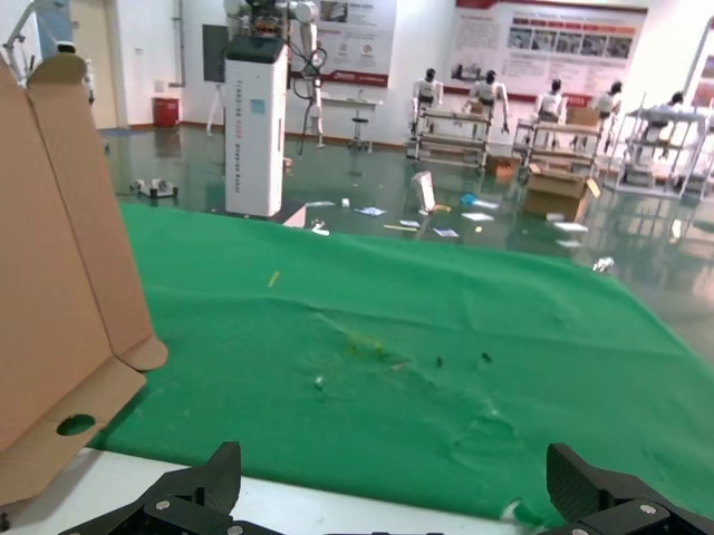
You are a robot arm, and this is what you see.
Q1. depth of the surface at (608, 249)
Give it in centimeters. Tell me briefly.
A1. Close to 375 cm.

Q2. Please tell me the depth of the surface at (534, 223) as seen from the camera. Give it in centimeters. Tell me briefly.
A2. 424 cm, roughly.

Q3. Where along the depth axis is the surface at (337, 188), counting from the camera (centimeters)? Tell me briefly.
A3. Its depth is about 475 cm.

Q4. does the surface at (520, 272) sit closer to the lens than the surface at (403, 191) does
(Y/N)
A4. Y

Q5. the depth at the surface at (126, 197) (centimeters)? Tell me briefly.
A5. Estimated at 368 cm.

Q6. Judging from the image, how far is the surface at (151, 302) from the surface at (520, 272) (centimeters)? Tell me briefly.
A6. Approximately 57 cm.

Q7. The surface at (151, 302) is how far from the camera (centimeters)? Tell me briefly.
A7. Looks like 53 cm.

